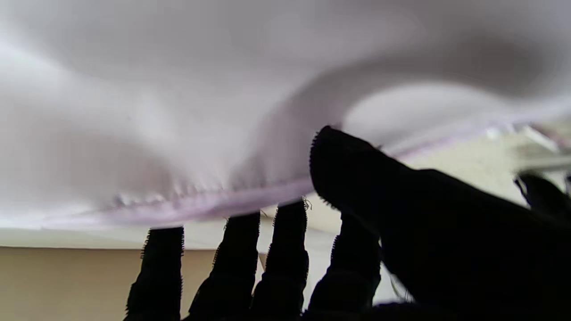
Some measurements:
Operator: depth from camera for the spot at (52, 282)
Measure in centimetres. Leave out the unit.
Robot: 24.5
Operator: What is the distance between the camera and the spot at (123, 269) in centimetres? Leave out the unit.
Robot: 29.3
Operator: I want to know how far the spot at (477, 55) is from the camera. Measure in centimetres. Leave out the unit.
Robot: 10.1
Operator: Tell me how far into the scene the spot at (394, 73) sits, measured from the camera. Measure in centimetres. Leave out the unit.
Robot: 10.9
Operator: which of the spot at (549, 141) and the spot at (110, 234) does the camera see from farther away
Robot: spot at (110, 234)
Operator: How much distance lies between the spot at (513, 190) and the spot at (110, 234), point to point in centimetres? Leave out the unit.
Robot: 41.8
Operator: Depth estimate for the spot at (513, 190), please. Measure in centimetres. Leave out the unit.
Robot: 23.3
